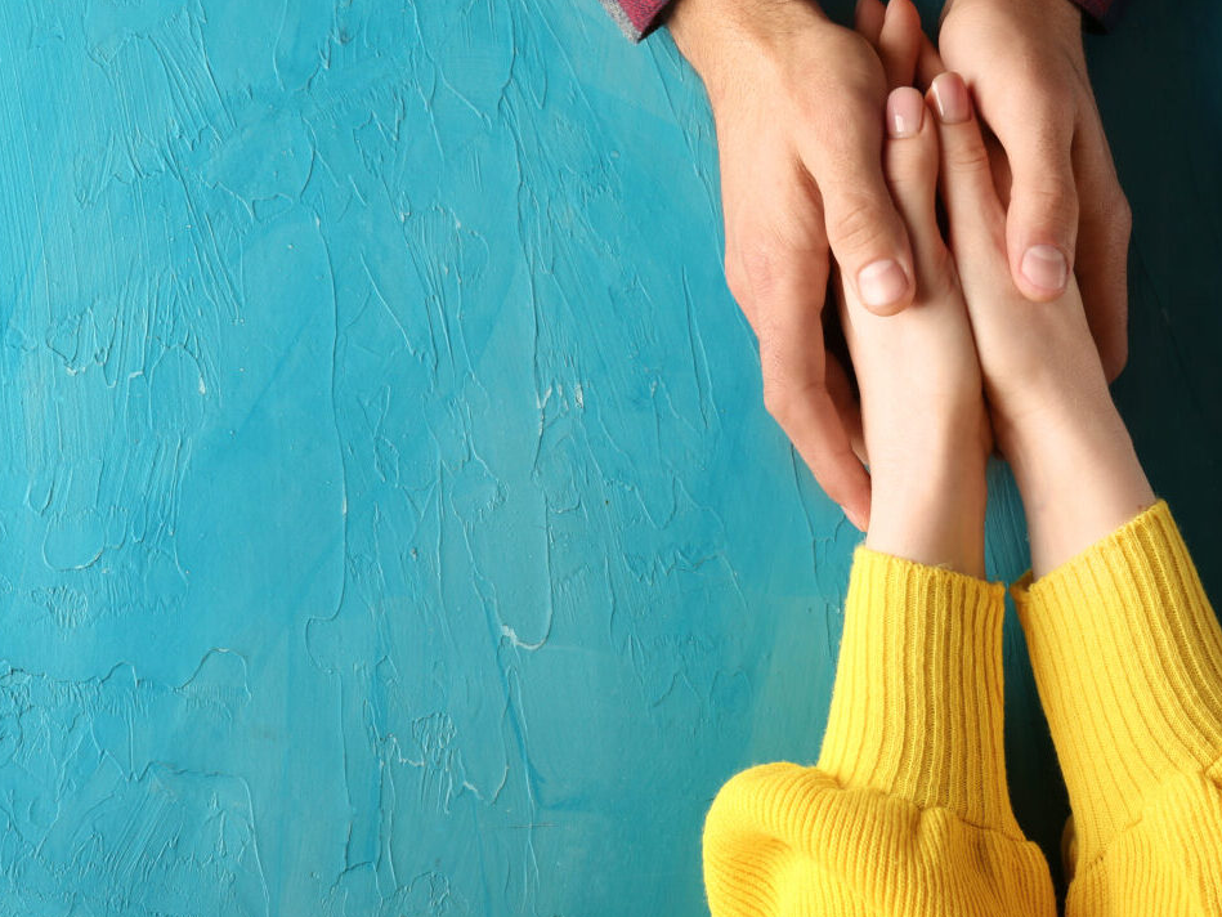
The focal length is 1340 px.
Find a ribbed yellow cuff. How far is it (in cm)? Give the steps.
Location: (1132, 672)
Edge pixels: (1128, 522), (1132, 819)
Apparent span = sqrt((1132 - 1128)^2 + (819 - 522)^2) = 297 px
Real span: about 9.8 cm
Distance from the camera = focal length * real span / apparent span = 1340 * 9.8 / 297 = 44.2 cm
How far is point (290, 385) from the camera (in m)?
0.512
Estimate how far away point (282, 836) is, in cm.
49.4
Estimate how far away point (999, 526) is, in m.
0.504
